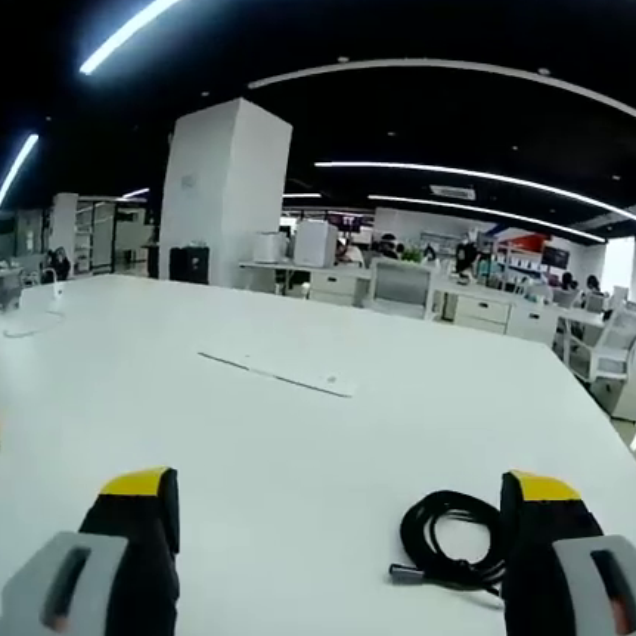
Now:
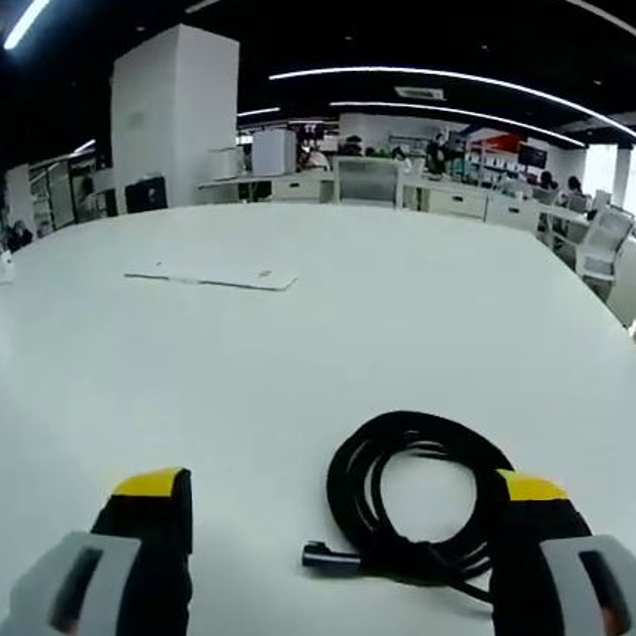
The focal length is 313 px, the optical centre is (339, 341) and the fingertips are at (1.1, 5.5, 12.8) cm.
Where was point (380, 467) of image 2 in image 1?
[433, 523]
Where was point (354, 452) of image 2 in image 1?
[418, 513]
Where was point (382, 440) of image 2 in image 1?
[433, 508]
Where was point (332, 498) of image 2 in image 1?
[404, 539]
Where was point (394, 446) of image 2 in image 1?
[441, 511]
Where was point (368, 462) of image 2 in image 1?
[425, 519]
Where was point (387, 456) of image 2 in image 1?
[437, 517]
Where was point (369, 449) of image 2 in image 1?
[426, 512]
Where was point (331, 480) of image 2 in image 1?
[403, 529]
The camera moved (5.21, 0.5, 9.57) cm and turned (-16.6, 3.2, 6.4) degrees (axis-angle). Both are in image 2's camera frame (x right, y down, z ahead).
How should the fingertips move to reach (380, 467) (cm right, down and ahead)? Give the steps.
In image 1: (433, 523)
Lens distortion: too large to triangulate
Depth by eye ≈ 14.7 cm
Right of the camera ≈ 2.1 cm
Down from the camera ≈ 6.3 cm
From the fingertips = (right, down, depth) − fingertips = (2.1, 6.3, 14.7) − (1.1, 5.5, 12.8) = (1.0, 0.8, 1.9) cm
Between the fingers? no
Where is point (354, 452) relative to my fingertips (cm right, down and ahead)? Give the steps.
In image 1: (418, 513)
Lens distortion: too large to triangulate
Depth by eye ≈ 15.5 cm
Right of the camera ≈ 0.8 cm
Down from the camera ≈ 5.7 cm
From the fingertips = (right, down, depth) − fingertips = (0.8, 5.7, 15.5) − (1.1, 5.5, 12.8) = (-0.3, 0.2, 2.7) cm
Between the fingers? no
